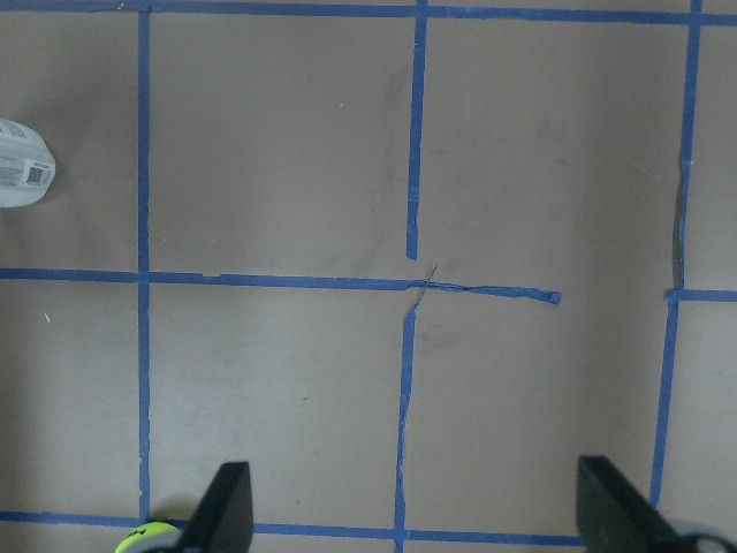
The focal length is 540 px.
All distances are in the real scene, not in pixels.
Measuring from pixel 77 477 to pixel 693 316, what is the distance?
0.589 m

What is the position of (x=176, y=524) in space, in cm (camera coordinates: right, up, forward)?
(-18.3, -23.3, 50.5)

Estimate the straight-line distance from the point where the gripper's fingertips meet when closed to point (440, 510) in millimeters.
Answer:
379

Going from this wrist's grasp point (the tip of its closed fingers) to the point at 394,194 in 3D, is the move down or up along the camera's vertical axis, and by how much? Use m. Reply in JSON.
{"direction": "up", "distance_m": 0.133}

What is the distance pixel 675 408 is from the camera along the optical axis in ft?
1.600

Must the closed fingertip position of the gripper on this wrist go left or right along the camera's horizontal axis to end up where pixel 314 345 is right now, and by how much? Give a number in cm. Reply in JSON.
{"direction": "left", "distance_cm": 6.2}

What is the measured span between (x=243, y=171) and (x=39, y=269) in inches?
8.24

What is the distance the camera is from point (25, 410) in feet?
1.640

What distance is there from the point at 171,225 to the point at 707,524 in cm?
56.8

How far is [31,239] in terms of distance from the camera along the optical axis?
487mm

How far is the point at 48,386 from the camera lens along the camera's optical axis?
497mm

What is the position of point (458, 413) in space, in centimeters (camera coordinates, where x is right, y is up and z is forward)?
(8.2, -12.4, 49.2)

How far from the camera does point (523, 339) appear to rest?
0.485m

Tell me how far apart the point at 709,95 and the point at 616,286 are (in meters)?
0.184

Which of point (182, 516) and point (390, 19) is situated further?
point (182, 516)

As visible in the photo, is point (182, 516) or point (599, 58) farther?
point (182, 516)

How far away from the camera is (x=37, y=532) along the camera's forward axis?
509 millimetres

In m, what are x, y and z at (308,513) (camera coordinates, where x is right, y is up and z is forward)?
(-0.058, -0.221, 0.502)

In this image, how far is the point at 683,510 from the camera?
49.5cm

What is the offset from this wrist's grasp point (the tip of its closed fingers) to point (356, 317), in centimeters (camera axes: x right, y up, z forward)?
(-2.4, 2.2, 32.6)

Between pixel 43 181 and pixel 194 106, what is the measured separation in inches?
5.81

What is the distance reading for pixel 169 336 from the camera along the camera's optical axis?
0.491 m

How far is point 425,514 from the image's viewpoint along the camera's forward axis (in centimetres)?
50.0

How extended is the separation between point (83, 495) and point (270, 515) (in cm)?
17.9
